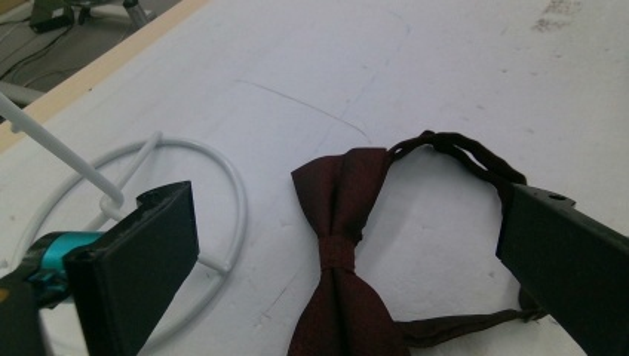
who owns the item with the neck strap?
I can't tell who owns it from the photo.
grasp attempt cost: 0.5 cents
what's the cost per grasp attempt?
0.5 cents
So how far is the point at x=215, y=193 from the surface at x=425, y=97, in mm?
155
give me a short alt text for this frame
Bow tie and white wire stand on a white table
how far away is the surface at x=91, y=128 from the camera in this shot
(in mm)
245
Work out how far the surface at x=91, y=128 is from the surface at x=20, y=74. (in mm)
1734
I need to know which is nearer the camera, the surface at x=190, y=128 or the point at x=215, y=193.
point at x=215, y=193
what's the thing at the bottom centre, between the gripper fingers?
a bow tie
